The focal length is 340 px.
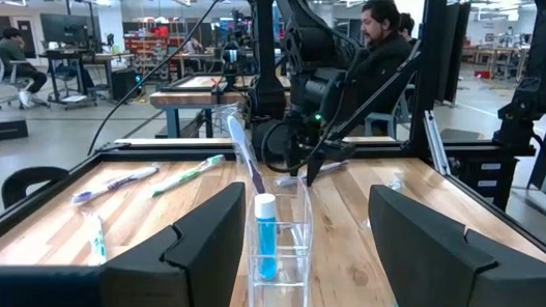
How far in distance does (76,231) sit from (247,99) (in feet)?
1.340

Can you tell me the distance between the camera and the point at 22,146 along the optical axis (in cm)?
379.7

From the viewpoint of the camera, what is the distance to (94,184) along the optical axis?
0.648 m

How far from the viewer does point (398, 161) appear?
763 mm

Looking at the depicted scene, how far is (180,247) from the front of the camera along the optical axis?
0.066 m

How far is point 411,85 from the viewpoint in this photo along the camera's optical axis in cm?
77.3

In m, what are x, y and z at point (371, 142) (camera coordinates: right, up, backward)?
(0.246, 0.028, -0.834)

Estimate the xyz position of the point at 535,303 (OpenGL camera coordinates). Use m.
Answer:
(0.037, -0.021, -0.046)

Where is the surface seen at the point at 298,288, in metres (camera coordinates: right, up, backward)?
(0.029, -0.149, -0.372)

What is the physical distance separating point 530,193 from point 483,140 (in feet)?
8.367

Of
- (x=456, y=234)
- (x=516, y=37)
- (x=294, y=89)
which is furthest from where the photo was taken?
(x=516, y=37)

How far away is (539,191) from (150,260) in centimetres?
354.4

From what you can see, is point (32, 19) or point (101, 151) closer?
point (101, 151)

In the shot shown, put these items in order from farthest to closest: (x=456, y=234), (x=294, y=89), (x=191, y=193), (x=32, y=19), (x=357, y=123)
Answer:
(x=32, y=19)
(x=357, y=123)
(x=191, y=193)
(x=294, y=89)
(x=456, y=234)

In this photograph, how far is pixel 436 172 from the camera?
69.7 cm

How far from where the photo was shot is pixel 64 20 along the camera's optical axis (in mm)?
4680

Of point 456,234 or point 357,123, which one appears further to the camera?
point 357,123

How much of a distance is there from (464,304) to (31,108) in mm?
6372

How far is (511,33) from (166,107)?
4.843 m

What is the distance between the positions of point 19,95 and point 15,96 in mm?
215

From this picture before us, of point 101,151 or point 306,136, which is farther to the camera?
point 101,151

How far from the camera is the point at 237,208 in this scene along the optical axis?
89mm

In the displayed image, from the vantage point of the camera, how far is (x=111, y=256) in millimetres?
432
